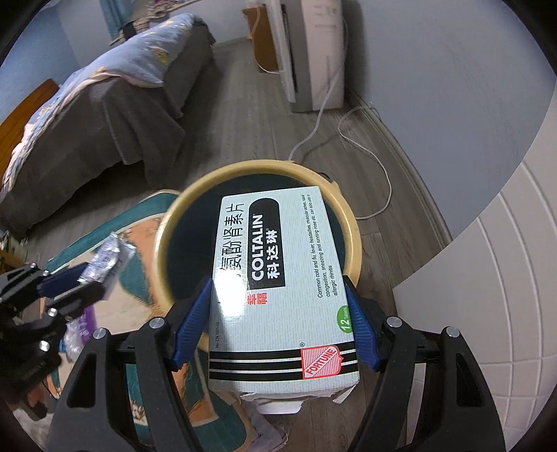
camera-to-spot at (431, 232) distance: 451mm
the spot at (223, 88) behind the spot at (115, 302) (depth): 853mm
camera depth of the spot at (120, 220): 329mm
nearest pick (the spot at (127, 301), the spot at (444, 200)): the spot at (127, 301)
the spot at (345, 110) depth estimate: 783mm
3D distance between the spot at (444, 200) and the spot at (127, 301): 667mm
